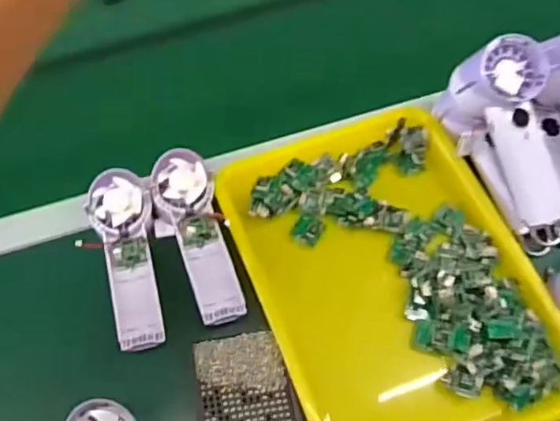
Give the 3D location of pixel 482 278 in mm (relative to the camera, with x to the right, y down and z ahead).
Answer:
(182, 64, 562)

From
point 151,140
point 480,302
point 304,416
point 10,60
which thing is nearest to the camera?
point 10,60

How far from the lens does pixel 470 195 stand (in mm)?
612

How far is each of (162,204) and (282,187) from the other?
0.126 metres

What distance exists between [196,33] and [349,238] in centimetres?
35.8

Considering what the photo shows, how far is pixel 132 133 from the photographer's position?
685 millimetres

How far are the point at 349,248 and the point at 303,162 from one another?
0.336 ft

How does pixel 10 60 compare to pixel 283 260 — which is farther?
pixel 283 260

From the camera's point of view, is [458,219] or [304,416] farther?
[458,219]

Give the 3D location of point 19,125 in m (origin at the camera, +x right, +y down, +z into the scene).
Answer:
(-0.285, -0.091, 0.603)

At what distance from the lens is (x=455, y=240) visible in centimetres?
59.6

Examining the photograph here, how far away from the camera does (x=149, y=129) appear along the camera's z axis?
698 mm

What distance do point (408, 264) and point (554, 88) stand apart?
0.221m

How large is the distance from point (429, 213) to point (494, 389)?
179 mm

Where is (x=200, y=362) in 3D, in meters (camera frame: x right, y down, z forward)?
(-0.074, 0.138, 0.519)

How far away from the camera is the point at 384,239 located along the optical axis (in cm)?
60.8

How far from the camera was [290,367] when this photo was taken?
518mm

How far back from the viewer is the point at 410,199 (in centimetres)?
63.1

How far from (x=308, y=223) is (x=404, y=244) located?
9.5 centimetres

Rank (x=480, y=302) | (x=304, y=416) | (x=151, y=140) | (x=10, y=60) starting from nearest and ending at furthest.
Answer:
1. (x=10, y=60)
2. (x=304, y=416)
3. (x=480, y=302)
4. (x=151, y=140)

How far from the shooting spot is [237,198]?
0.596m

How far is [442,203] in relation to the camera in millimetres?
621

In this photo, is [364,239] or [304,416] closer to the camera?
[304,416]
